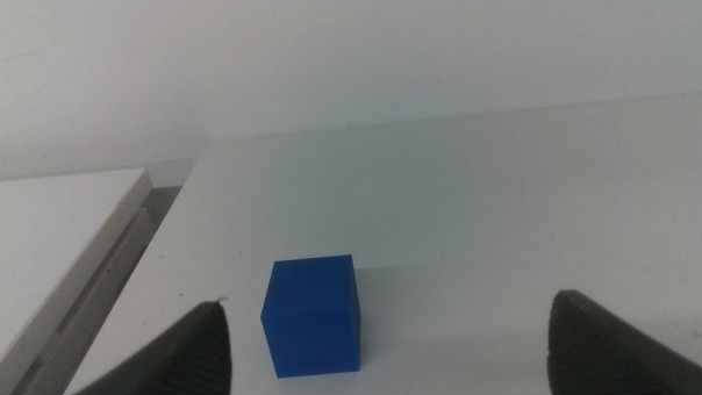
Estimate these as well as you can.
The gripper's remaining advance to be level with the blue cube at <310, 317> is six inches.
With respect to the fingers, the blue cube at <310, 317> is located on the left.
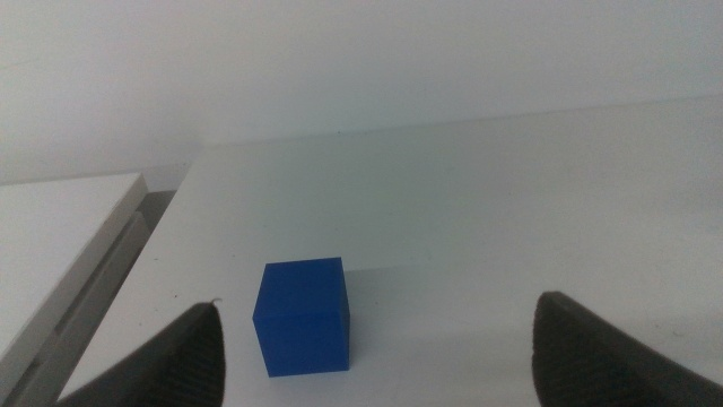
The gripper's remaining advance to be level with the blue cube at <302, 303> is six inches.
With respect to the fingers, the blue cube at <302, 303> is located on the left.
